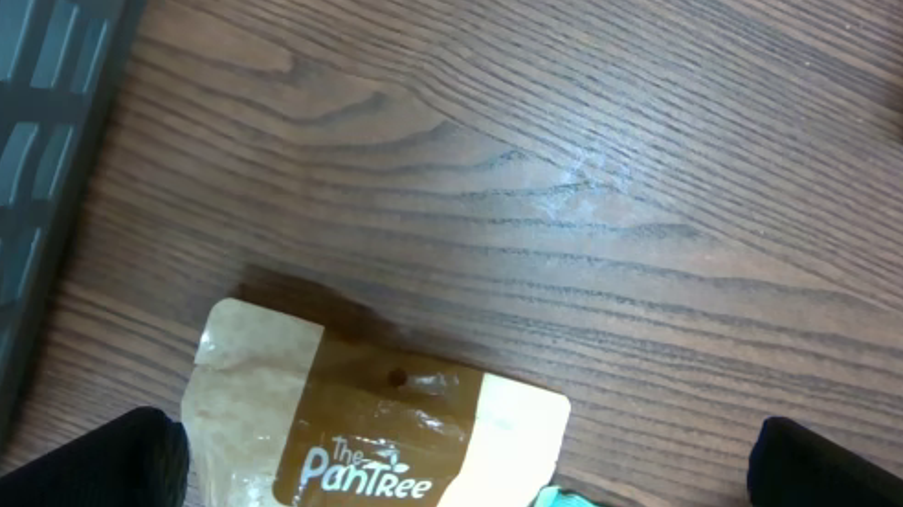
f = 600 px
[request] how much to move the arm left or right and up or down so it lines up with the Pantree pouch @ 375,450
Answer in a sentence.
[reply] In its own frame, the gripper should go toward the Pantree pouch @ 375,450 by 0.032 metres to the left and 0.103 metres down.
[request] How far does the arm still need to advance before the fingertips are even with the Pantree pouch @ 375,450? Answer in a sentence.
[reply] The approach depth from the fingertips to the Pantree pouch @ 375,450 is about 0.097 metres.
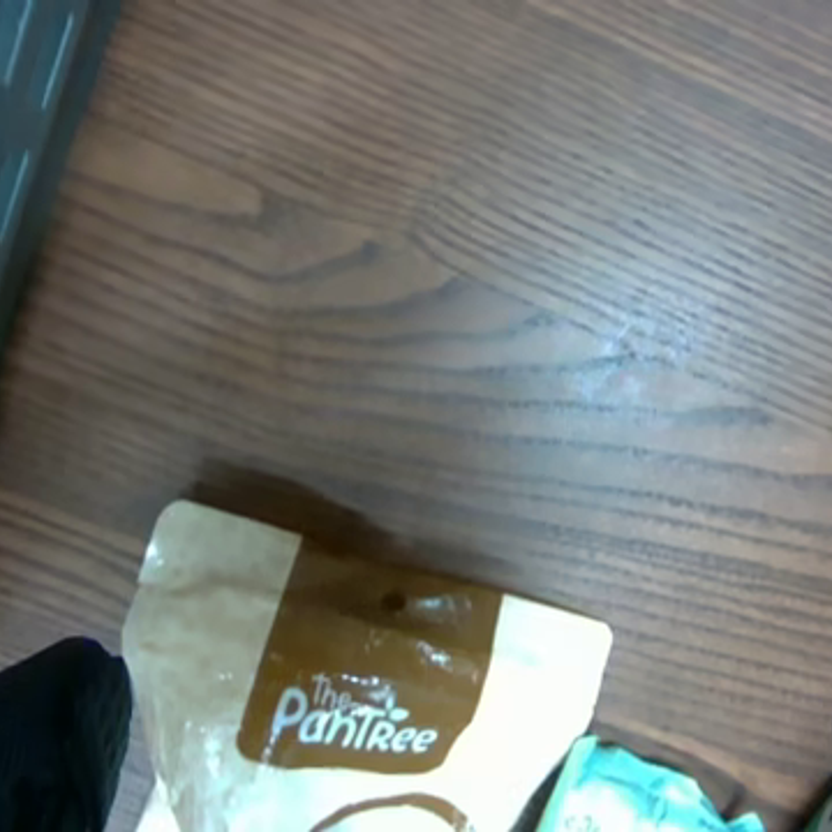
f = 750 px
[request] how much to move the arm left or right and up or down so it lines up with the Pantree pouch @ 366,692
Answer in a sentence.
[reply] In its own frame, the gripper should go toward the Pantree pouch @ 366,692 by 0.032 metres to the left and 0.103 metres down.
[request] How far does the arm still need to advance before the fingertips are even with the Pantree pouch @ 366,692? Answer in a sentence.
[reply] The approach depth from the fingertips to the Pantree pouch @ 366,692 is about 0.097 metres.
